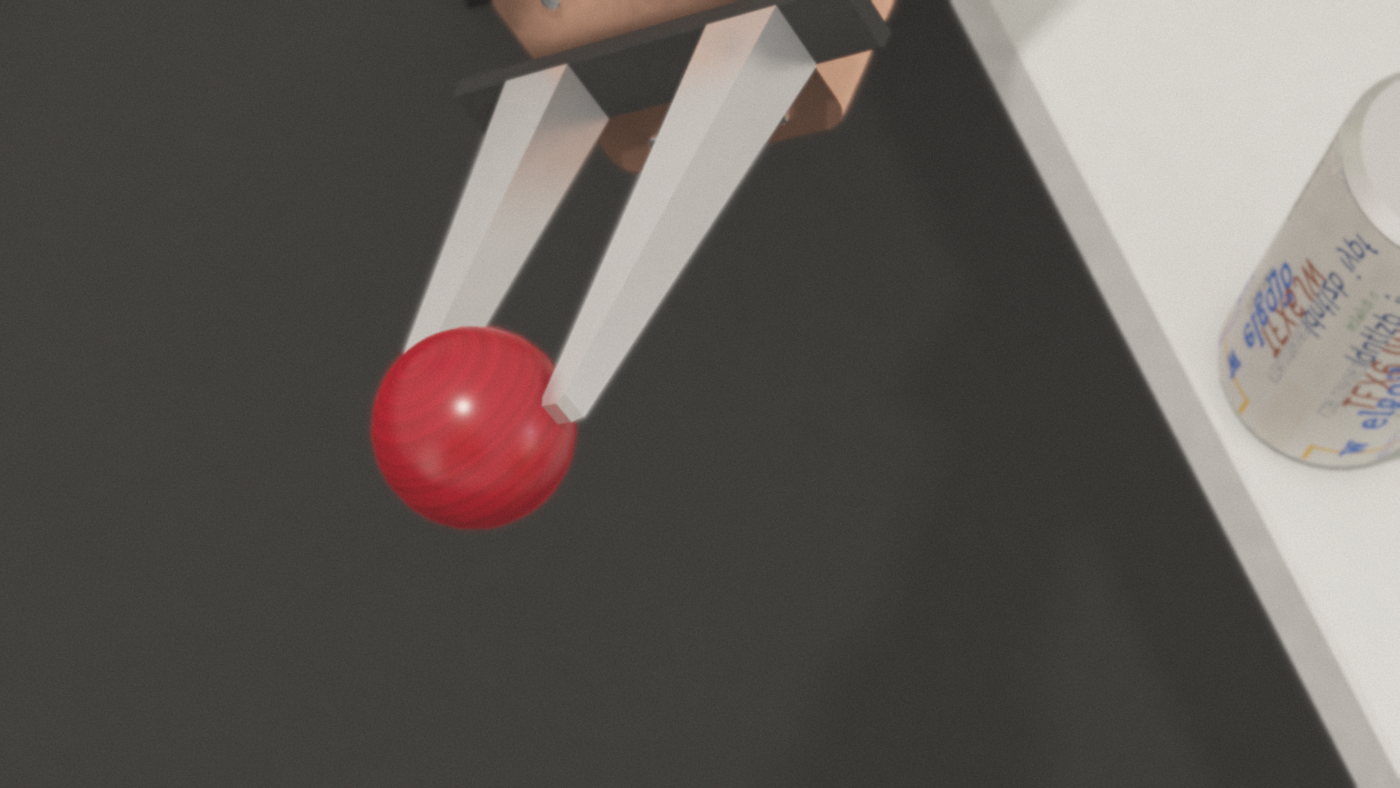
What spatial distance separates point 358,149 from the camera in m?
1.475

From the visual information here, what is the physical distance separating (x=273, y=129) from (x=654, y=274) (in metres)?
1.026

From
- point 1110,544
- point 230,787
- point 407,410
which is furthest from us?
point 1110,544

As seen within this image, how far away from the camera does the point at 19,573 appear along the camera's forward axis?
1329 millimetres

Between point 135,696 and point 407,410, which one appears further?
point 135,696

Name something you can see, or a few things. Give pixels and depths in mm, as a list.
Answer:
- ball [470, 428]: 465 mm

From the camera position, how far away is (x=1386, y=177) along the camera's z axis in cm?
65.1

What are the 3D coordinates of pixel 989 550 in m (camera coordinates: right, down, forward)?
(0.163, 0.088, 1.396)

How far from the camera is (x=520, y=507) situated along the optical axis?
1.562 feet

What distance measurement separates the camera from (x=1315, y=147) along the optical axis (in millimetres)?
804

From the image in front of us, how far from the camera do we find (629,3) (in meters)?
0.541

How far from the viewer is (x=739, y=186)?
1491 mm

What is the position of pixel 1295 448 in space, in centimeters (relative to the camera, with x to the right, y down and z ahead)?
(17.8, 1.6, 74.0)

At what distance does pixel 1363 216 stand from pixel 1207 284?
126 mm

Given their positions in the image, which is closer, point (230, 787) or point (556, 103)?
point (556, 103)

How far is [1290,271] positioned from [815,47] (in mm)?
226

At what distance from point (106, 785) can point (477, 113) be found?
79.5 centimetres

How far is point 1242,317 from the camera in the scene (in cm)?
73.4
